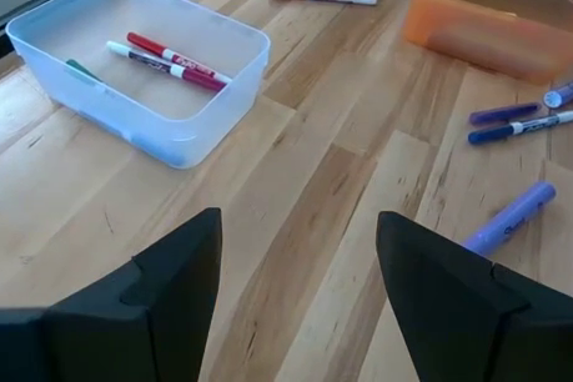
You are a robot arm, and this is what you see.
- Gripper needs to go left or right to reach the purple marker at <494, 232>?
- Pretty sure it's right.
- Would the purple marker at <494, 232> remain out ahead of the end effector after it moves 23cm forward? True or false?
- False.
